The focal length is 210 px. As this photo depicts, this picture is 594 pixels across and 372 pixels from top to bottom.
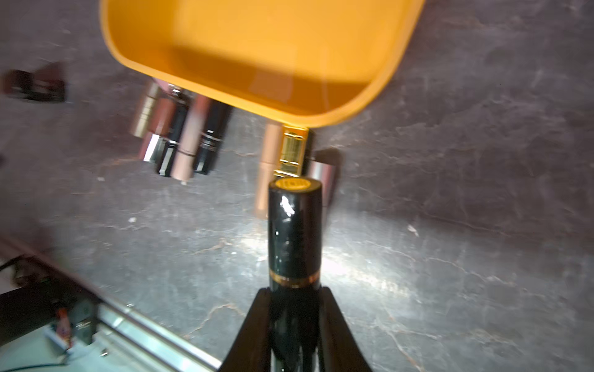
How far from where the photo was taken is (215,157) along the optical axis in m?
0.227

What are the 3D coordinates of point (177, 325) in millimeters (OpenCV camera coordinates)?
(-143, 165, 258)

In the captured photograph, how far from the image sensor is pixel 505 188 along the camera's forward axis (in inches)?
5.70

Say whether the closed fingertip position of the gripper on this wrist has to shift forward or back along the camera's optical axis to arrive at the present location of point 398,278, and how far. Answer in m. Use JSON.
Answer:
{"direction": "forward", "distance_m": 0.075}

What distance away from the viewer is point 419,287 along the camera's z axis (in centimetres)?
16.6

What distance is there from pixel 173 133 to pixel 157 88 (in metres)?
0.054

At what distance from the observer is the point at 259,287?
21.5 cm

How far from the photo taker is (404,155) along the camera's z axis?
0.165 meters

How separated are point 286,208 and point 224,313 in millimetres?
222

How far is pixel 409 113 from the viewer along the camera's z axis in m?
0.162

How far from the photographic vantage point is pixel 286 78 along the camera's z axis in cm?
19.1

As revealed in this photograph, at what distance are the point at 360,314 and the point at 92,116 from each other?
41.1 centimetres

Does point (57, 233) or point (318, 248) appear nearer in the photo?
point (318, 248)

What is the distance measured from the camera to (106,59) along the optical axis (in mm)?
280

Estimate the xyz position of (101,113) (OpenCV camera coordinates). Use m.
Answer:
(-0.266, -0.088, 0.289)

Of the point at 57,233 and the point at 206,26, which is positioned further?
the point at 57,233

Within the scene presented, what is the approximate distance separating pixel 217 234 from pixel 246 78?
0.510 ft

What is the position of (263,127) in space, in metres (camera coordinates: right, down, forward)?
(-0.029, -0.050, 0.206)

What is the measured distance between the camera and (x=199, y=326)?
0.246 meters

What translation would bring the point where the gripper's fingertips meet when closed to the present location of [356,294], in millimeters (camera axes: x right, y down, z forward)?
(55, 41, 87)

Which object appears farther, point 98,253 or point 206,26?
point 98,253

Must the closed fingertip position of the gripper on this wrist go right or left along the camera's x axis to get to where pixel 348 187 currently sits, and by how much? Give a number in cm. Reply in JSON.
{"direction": "right", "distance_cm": 4.8}

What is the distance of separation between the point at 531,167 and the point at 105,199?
455 mm

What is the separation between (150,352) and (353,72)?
15.43 inches

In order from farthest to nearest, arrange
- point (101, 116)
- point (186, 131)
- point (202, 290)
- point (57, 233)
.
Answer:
1. point (57, 233)
2. point (101, 116)
3. point (202, 290)
4. point (186, 131)

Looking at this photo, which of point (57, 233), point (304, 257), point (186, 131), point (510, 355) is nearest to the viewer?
point (304, 257)

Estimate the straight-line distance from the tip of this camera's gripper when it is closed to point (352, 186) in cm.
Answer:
10.9
